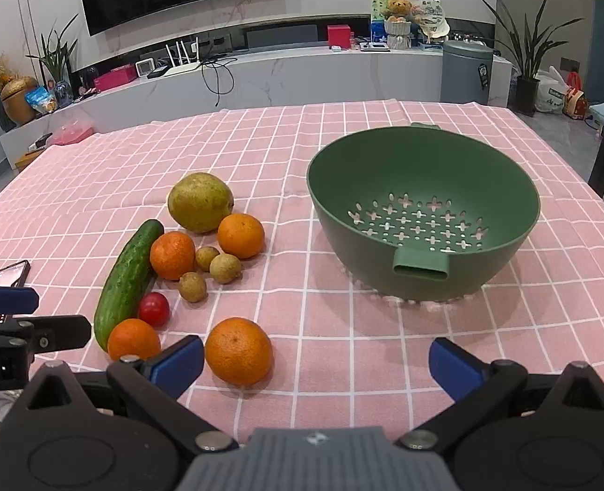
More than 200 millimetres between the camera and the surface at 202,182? yes
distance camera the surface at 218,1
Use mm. around 1484 millimetres
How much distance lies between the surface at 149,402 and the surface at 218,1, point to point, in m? around 1.984 metres
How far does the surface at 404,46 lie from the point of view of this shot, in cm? around 151.1 centimetres
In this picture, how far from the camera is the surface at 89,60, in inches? around 65.5 inches
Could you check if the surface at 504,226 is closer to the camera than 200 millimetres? no
